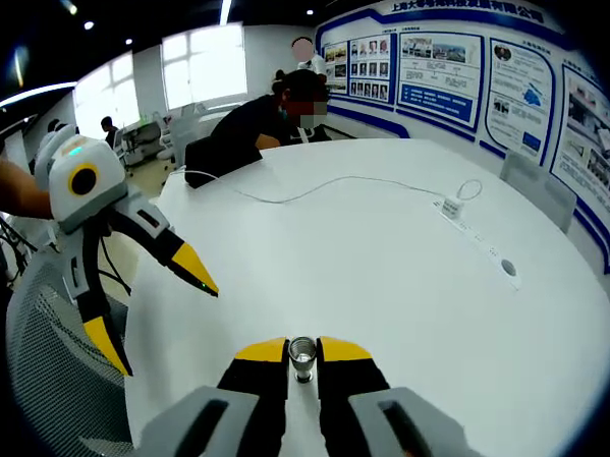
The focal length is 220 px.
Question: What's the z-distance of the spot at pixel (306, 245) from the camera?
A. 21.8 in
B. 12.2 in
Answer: B.

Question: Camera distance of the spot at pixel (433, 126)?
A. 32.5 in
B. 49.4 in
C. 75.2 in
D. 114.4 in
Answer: C.

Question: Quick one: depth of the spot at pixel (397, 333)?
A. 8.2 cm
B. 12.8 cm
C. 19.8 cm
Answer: C.

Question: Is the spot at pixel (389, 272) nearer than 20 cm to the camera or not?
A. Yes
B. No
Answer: B.

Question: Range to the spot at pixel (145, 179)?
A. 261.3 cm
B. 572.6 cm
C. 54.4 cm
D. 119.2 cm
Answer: A.

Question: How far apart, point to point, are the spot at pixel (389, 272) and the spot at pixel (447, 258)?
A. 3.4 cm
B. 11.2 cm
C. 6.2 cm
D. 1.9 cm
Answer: B.

